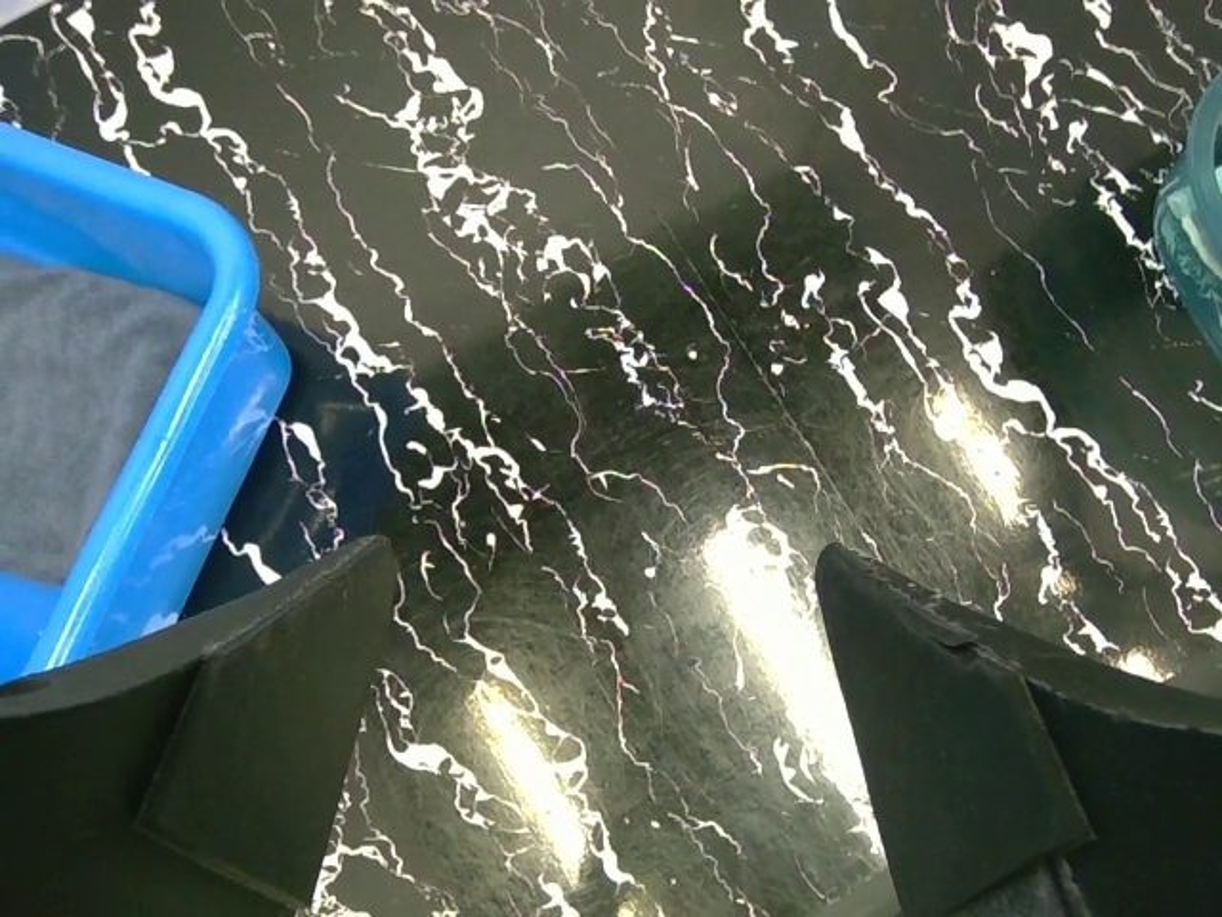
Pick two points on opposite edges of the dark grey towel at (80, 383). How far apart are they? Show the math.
Actual size ≈ 17.1 cm
Endpoints: (42, 579), (101, 277)
Size in the image = √((101 − 42)² + (579 − 277)²) = 308 px
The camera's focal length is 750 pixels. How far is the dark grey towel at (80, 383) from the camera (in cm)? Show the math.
Distance from the camera = focal length × actual size / size in the image = 750 × 17.1 / 308 = 41.6 cm
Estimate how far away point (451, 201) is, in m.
0.445
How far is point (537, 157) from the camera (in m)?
0.448
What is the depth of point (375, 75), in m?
0.458
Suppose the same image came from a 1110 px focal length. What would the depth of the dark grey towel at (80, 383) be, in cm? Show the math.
Distance from the camera = focal length × actual size / size in the image = 1110 × 17.1 / 308 = 61.6 cm
